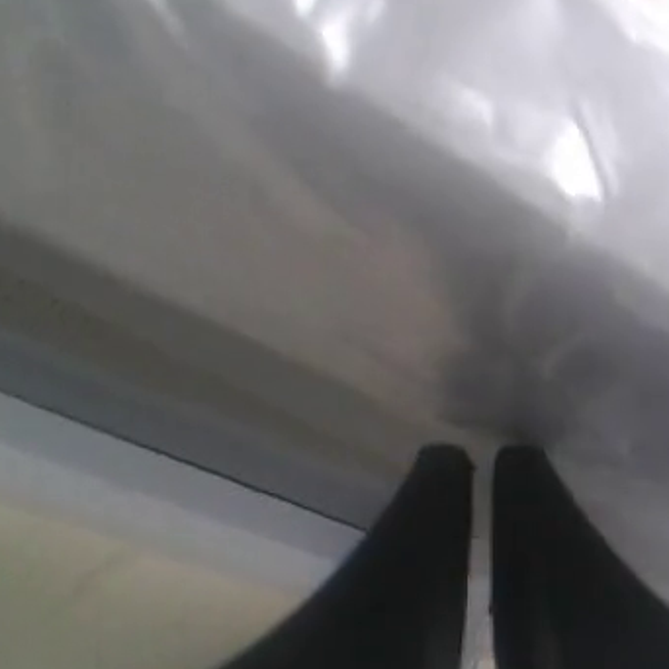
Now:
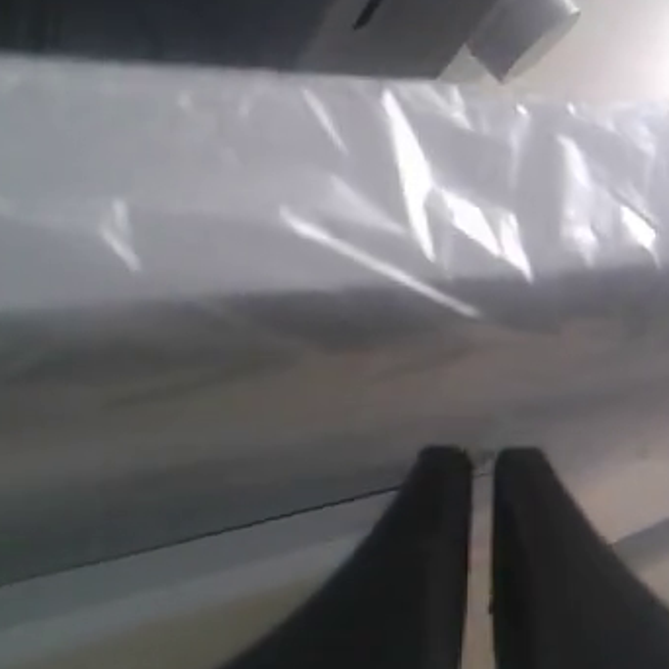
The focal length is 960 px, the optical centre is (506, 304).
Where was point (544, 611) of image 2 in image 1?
on the gripper
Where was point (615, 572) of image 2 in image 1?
on the gripper
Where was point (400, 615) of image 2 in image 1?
on the gripper
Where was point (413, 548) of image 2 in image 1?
on the gripper
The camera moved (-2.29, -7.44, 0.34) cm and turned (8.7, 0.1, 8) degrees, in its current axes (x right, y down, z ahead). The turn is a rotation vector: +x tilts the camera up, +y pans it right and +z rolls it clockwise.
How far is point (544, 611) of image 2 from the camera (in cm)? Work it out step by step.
Same point in image 1: it moves with the camera, so can't triangulate
Depth by eye ~ 7.8 cm
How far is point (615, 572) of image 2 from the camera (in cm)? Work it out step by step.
Same point in image 1: it moves with the camera, so can't triangulate
Depth by eye ~ 8.4 cm
